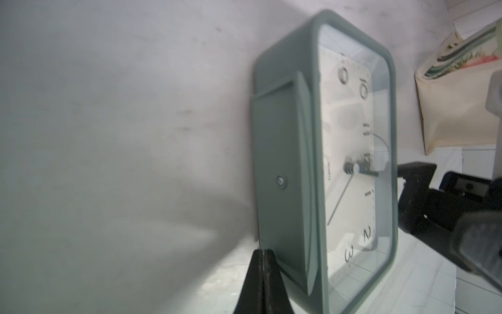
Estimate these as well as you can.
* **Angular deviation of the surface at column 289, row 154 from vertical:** 5 degrees
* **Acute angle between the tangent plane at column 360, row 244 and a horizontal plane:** 5 degrees
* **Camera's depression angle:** 58 degrees
